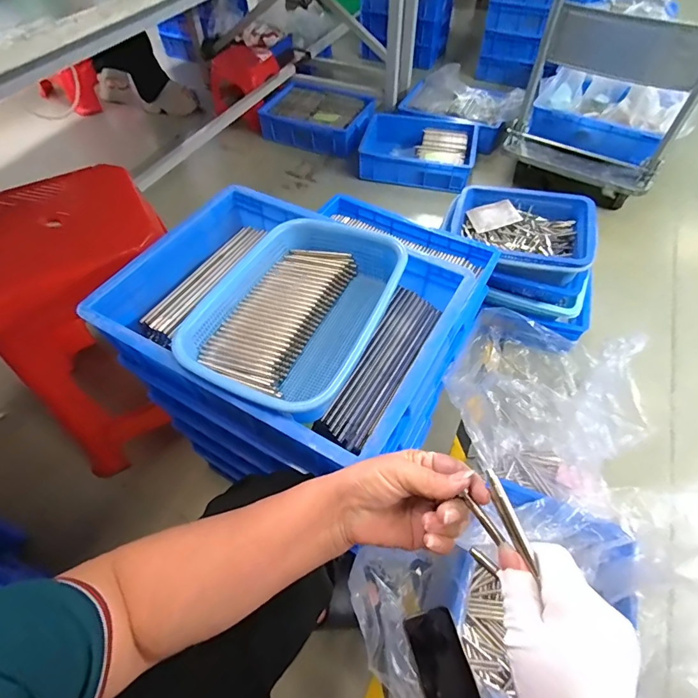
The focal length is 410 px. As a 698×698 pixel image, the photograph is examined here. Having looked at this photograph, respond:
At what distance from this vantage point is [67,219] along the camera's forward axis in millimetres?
673

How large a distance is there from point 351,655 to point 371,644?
0.300ft

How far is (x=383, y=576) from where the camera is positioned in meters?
0.710

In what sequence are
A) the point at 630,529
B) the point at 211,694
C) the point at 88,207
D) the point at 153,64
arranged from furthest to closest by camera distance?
1. the point at 153,64
2. the point at 88,207
3. the point at 630,529
4. the point at 211,694

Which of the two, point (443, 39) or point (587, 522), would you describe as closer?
point (587, 522)

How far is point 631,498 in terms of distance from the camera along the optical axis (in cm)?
55.8

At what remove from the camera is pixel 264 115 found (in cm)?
161.3

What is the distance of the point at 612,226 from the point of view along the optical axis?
137.6 centimetres

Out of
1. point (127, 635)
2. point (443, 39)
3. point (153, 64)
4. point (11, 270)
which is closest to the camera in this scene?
point (127, 635)

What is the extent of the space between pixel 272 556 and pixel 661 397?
3.283 feet

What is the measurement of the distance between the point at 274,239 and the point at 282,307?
106 mm

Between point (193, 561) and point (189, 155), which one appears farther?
point (189, 155)

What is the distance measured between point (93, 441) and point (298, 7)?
7.276 feet

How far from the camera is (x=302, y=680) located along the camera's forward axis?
0.685 meters

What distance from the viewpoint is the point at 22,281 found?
23.61 inches

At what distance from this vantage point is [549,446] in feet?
2.858

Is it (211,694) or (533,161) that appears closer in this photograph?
(211,694)

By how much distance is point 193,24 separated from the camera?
176.8cm

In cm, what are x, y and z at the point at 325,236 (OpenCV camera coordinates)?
(-3.3, -15.8, 58.1)

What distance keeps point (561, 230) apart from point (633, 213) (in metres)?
0.660

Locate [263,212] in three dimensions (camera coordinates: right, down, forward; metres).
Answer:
(-0.133, -0.211, 0.639)

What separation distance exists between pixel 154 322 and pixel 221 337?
0.398 feet

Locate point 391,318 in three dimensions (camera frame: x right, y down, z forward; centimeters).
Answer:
(5.8, -4.2, 56.3)
